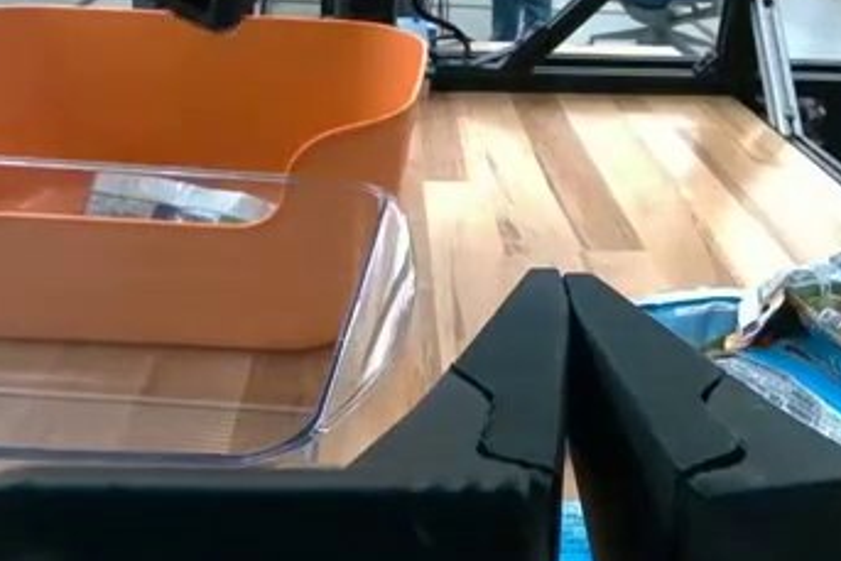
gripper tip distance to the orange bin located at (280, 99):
43 cm
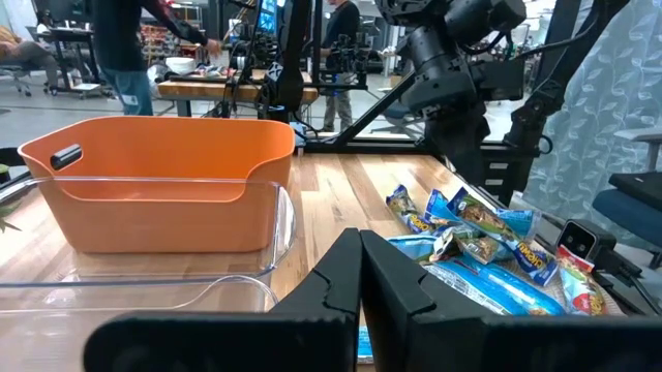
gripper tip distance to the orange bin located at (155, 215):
31 cm
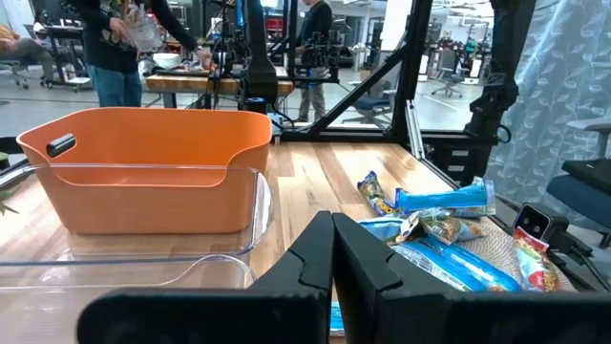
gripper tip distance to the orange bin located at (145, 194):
30 cm
